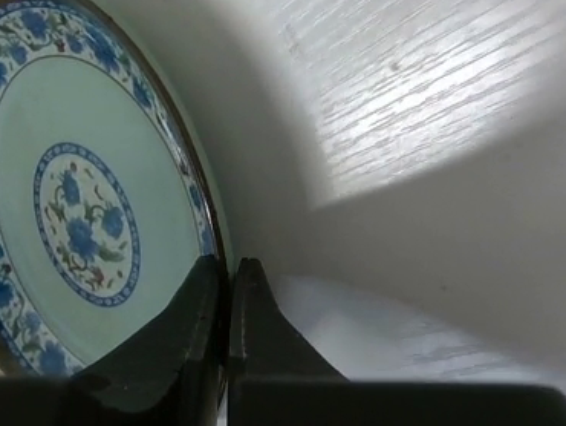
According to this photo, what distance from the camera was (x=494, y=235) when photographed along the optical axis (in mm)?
119

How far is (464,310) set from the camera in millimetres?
128

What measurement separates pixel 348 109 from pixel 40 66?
0.09 m

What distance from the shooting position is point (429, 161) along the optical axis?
0.12 m

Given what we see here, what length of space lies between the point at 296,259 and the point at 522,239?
54 mm

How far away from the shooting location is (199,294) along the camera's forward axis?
0.373ft

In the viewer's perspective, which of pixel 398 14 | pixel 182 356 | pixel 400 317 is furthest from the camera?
pixel 400 317

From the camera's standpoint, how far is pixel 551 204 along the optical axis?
111mm

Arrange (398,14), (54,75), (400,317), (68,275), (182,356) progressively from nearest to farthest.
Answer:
(182,356), (398,14), (400,317), (54,75), (68,275)

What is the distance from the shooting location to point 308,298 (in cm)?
15.1

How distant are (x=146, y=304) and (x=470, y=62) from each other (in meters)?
0.11

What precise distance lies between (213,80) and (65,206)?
0.233 feet

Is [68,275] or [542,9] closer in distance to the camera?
[542,9]

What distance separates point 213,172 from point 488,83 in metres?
0.07

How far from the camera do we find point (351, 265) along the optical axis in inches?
5.54

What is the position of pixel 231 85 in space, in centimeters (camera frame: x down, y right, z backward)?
(-3.1, -1.2, -14.3)

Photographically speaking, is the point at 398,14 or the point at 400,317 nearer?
the point at 398,14

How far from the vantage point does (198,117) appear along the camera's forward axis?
0.15 m

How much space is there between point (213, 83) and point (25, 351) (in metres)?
0.13

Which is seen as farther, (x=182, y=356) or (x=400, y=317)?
(x=400, y=317)

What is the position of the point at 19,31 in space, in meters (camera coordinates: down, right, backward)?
(-0.051, -0.075, -0.164)

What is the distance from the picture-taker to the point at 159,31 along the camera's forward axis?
0.491 ft

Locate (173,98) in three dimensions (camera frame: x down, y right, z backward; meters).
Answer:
(-0.027, -0.026, -0.140)
